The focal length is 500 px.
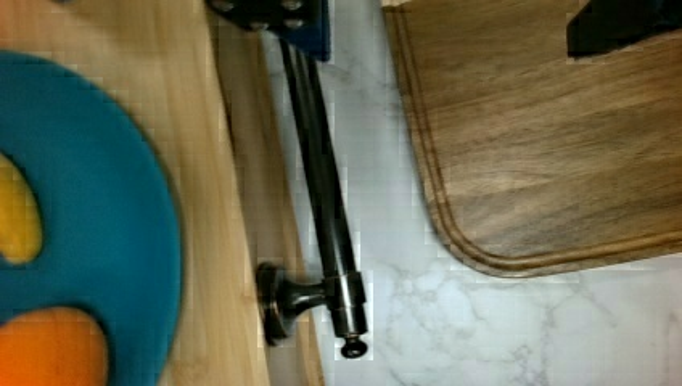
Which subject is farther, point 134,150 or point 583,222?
point 583,222

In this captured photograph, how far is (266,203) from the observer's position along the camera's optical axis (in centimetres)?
34.4

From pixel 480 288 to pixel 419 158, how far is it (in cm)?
10.9

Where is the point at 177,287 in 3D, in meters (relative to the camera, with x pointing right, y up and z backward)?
(-0.085, -0.049, -0.246)

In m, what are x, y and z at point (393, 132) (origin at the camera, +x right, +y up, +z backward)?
(0.036, 0.044, -0.396)

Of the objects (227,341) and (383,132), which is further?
(383,132)

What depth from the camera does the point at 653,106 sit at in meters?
0.352

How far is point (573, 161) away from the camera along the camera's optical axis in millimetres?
358

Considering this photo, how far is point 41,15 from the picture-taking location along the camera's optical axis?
298mm

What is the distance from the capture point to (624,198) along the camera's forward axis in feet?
1.149

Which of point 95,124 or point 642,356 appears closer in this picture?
point 95,124

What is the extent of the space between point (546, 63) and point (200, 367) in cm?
30.9

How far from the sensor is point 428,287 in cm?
38.1

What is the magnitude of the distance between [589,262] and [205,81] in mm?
284

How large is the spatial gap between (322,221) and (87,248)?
0.435ft

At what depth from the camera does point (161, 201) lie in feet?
0.830

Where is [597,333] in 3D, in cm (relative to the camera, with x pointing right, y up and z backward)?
(18.0, -10.5, -35.9)

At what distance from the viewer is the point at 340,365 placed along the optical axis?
1.262 feet

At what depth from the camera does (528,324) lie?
367 mm

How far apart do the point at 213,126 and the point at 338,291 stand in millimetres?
121

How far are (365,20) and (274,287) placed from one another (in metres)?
0.234

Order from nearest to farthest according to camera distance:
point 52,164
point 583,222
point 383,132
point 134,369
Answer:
point 134,369 → point 52,164 → point 583,222 → point 383,132

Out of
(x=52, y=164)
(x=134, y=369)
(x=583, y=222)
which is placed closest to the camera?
(x=134, y=369)
